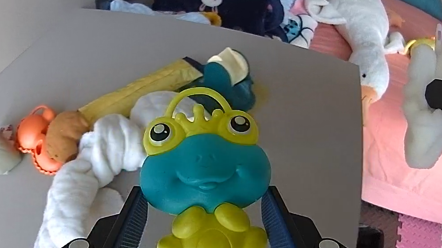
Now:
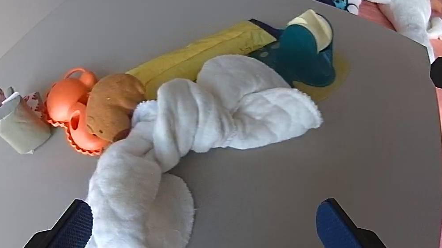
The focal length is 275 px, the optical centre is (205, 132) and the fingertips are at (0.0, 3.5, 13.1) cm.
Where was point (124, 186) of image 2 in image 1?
[70, 194]
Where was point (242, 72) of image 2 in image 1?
[165, 106]
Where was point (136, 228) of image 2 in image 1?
[77, 223]
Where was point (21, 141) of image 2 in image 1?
out of view
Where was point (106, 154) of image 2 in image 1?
[59, 172]
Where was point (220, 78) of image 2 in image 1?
[147, 112]
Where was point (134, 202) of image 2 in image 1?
[76, 205]
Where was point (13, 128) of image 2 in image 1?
out of view
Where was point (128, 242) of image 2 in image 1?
[71, 233]
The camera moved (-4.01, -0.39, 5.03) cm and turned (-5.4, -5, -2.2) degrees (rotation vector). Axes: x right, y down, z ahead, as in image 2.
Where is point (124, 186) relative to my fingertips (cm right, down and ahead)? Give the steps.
Match in image 1: (70, 194)
Lens distortion: too large to triangulate
Depth by eye: about 13.0 cm
Right of the camera: about -4.0 cm
Down from the camera: about 2.7 cm
From the fingertips = (right, down, depth) - fingertips = (-4.0, 2.7, 13.0) - (0.0, 3.5, 13.1) = (-4.0, -0.8, -0.1) cm
Would closing now pinch that exact spot? maybe
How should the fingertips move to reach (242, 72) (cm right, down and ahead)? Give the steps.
Match in image 1: (165, 106)
Lens distortion: small
Corrected for the turn = (165, 106) rotated by (5.4, 5, 2.2) degrees = (190, 79)
Disparity in x = 190 - 242 = -52 px
Pixels from centre = 190 - 205 = -15 px
Depth = (focal length * move right - pixels from centre * move ahead) / disparity = (275 * (-4.01) - (-15) * 5.03) / (-52) = (-1102.75 - (-75.45)) / (-52) = -1027.3 / (-52) = 19.8 cm
Right of the camera = (x - centre x) * depth / focal length = (242 - 205) * 19.8 / 275 = 2.7 cm
Down from the camera = (y - centre y) * depth / focal length = (72 - 132) * 19.8 / 275 = -4.3 cm
From the fingertips = (right, down, depth) - fingertips = (2.7, -4.3, 19.8) - (0.0, 3.5, 13.1) = (2.7, -7.8, 6.7) cm
Would closing now pinch that exact spot? no
